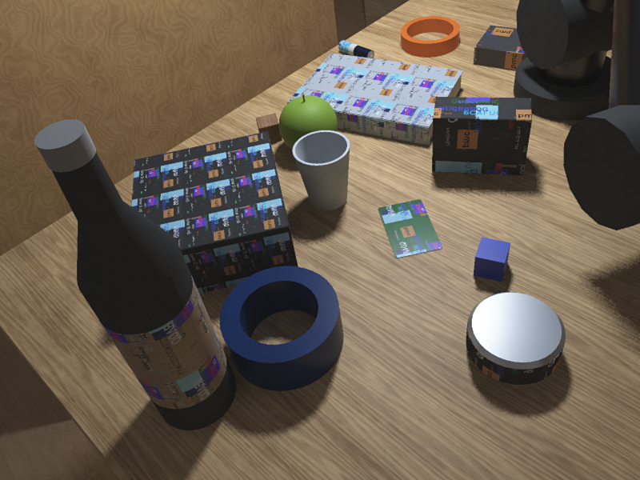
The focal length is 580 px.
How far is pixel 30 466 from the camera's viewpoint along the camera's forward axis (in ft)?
4.339

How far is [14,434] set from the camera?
1384 millimetres

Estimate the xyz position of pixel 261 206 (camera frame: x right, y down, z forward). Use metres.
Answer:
(-0.063, -0.036, 0.629)

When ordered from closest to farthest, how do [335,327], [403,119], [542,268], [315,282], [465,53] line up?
[335,327] < [315,282] < [542,268] < [403,119] < [465,53]

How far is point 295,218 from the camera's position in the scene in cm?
71.6

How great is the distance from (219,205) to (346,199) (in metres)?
0.166

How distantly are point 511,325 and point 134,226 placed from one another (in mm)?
338

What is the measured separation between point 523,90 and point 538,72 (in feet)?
0.131

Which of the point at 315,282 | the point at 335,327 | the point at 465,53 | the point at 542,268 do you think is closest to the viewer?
the point at 335,327

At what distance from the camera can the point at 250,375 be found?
21.53 inches

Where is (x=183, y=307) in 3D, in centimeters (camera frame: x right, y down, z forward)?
(-10.2, 5.1, 43.8)

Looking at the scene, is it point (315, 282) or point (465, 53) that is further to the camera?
point (465, 53)

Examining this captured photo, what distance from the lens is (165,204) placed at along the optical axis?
65.2 centimetres

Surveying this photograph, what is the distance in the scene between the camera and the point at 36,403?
1.438 metres

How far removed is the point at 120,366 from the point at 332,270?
0.242 meters

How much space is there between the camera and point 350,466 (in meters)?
0.491

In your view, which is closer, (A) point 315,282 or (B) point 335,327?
(B) point 335,327

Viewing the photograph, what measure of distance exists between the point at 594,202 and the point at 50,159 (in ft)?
1.530

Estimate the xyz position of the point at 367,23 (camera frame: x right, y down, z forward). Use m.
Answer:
(0.210, -0.953, 2.571)

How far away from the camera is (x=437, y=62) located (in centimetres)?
93.2

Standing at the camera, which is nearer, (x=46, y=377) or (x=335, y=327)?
(x=335, y=327)

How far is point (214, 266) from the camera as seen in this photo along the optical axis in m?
0.623

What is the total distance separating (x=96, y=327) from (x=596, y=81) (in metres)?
0.700
